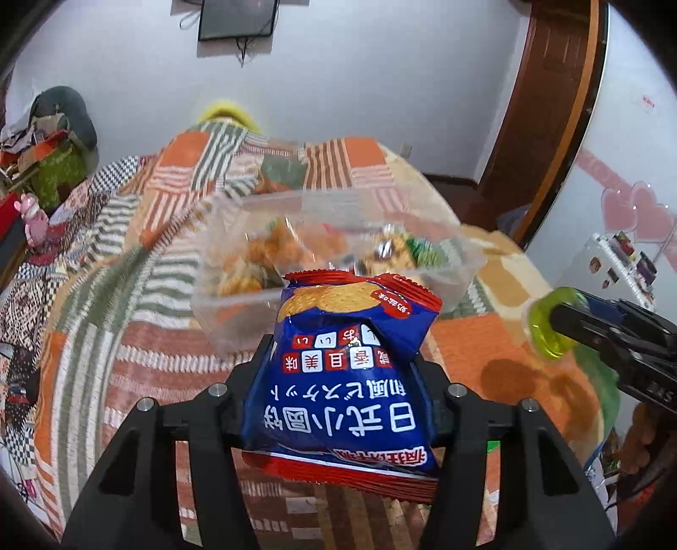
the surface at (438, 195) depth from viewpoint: 597 millimeters.
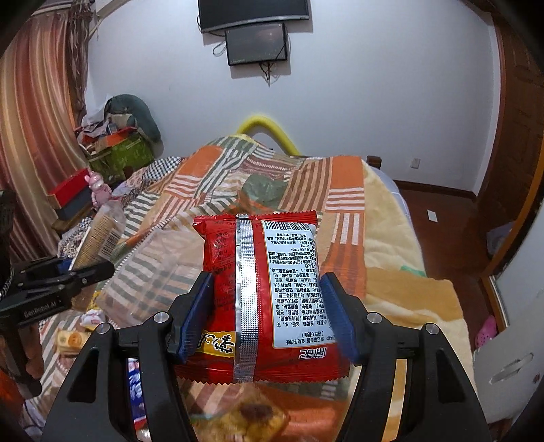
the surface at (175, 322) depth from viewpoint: 70 millimeters.
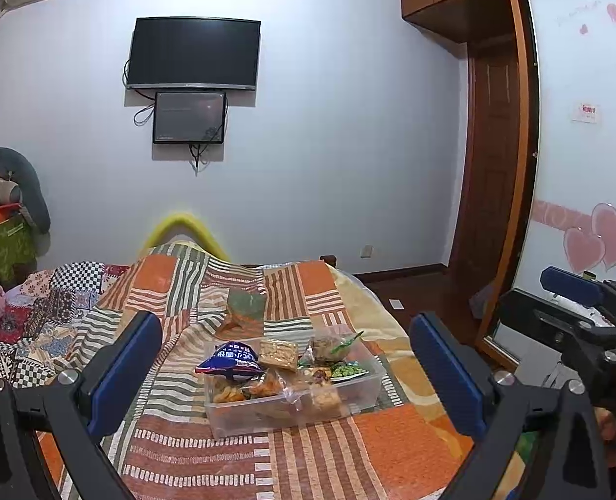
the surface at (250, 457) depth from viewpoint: 321 millimeters.
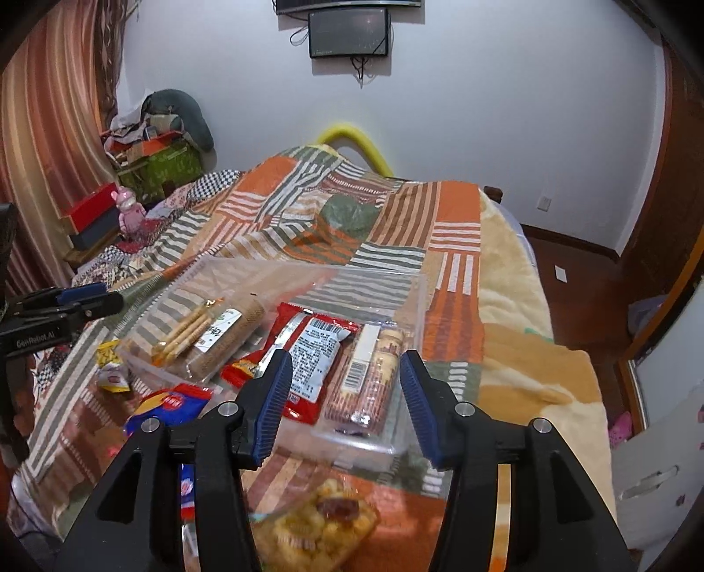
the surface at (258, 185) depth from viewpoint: 663 millimeters.
